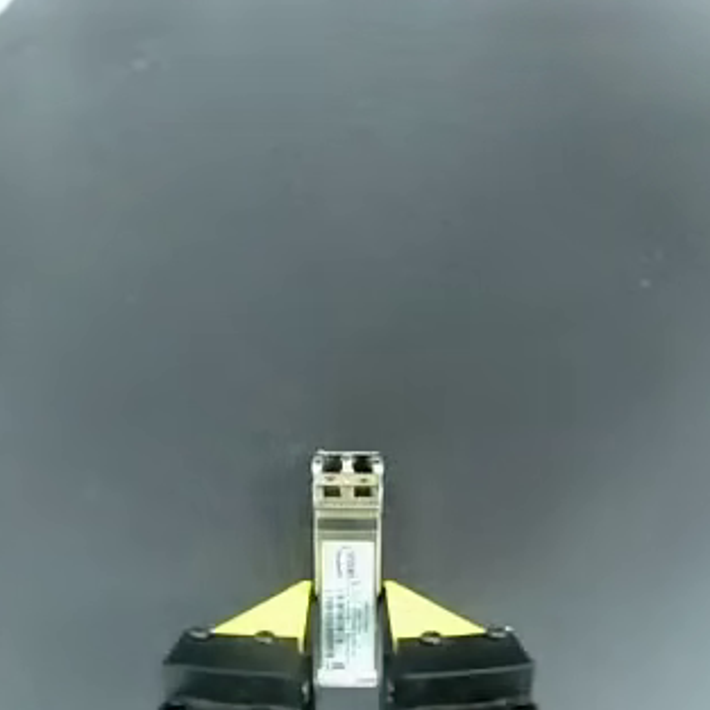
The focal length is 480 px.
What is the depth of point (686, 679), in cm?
9.8
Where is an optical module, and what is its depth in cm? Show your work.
Position in the image: (345, 529)
Edge pixels: (314, 568), (382, 568)
Span in the image = 382 − 314 = 68 px
Actual span ≈ 1.5 cm
Depth = focal length × actual span / span in the image = 480 × 1.5 / 68 = 10.6 cm
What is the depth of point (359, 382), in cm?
10.6
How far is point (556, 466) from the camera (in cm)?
10.2
